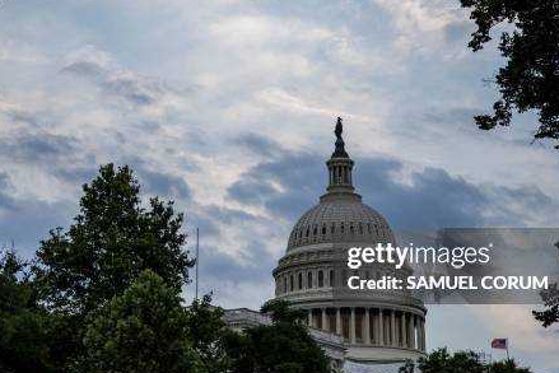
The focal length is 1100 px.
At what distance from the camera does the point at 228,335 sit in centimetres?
6299

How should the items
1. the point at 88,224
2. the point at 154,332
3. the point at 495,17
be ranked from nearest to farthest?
the point at 495,17, the point at 154,332, the point at 88,224

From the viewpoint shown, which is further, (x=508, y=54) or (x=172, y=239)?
(x=172, y=239)

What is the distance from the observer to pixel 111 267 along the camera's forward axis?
51.5 meters

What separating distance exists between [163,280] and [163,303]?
6.23 m

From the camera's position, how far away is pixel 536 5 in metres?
28.0

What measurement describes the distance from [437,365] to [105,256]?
28.6m

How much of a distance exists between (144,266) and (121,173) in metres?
5.12

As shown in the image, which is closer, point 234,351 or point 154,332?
point 154,332

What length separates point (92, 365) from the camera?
150ft

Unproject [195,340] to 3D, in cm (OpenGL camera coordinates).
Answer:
(-402, -736, -5252)

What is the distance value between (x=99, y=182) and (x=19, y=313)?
28.8 feet

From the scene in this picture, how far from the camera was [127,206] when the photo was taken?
5458cm

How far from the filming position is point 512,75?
28126mm

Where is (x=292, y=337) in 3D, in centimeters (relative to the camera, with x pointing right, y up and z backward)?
(74, -887, -6445)

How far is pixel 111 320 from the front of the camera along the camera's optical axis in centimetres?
4609

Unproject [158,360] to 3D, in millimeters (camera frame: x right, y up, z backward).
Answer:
(-5071, -7312, -46068)

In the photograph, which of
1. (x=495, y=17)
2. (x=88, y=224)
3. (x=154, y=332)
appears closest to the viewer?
(x=495, y=17)

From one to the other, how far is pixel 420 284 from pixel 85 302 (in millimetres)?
20228

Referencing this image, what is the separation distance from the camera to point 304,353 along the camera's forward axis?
63374mm

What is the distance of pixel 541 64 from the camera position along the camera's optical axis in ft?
92.8

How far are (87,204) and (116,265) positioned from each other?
4.64 m
